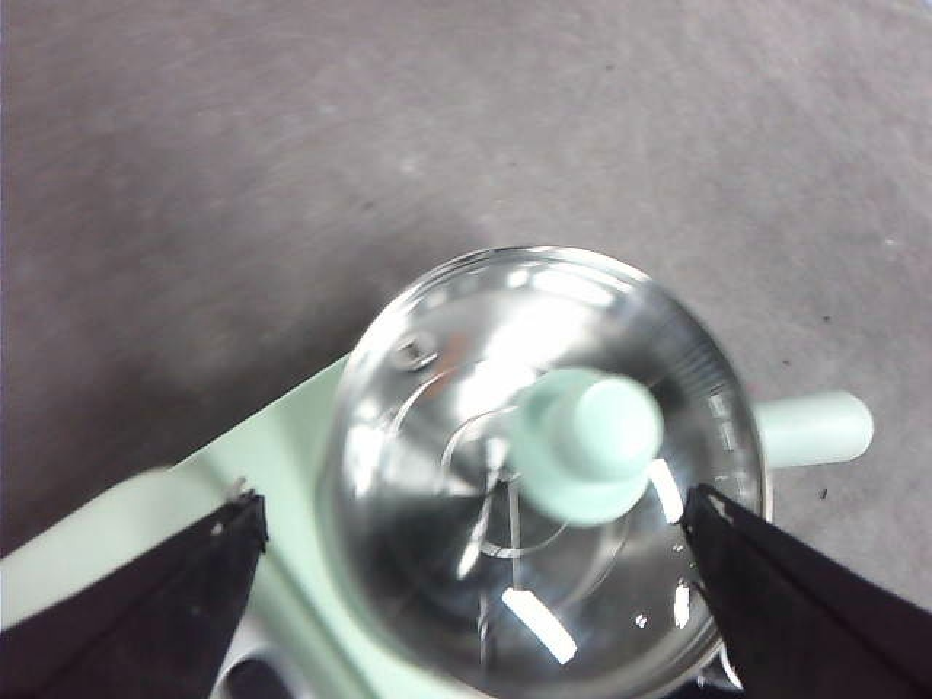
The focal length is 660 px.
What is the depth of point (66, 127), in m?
0.374
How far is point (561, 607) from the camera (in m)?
0.229
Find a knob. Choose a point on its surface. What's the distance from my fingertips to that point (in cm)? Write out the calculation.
Where the fingertips would meet: pixel (482, 508), depth ≈ 12.3 cm
Knob: pixel (586, 441), depth ≈ 18.7 cm
Forward = object depth - fingertip depth = 18.7 - 12.3 = 6.4 cm
Right of the fingertips ≈ 3.0 cm
Down from the fingertips ≈ -0.4 cm
Distance = sqrt(forward^2 + right^2 + down^2) = sqrt(6.4^2 + 3.0^2 + (-0.4)^2) = 7.1 cm
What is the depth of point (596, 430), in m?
0.187
